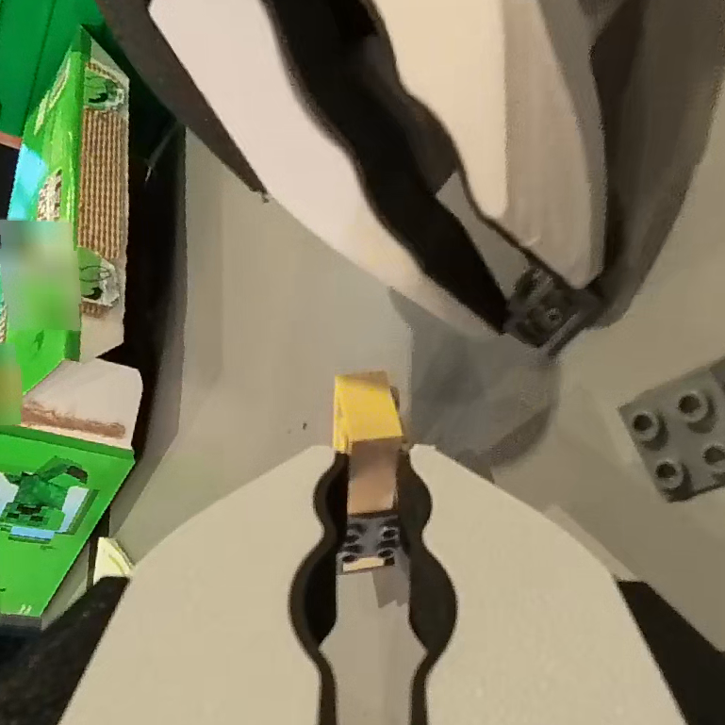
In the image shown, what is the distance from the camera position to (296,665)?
0.255ft

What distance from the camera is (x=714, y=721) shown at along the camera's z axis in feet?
0.231

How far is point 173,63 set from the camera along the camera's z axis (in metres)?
0.166

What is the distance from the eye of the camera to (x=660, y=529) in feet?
0.378
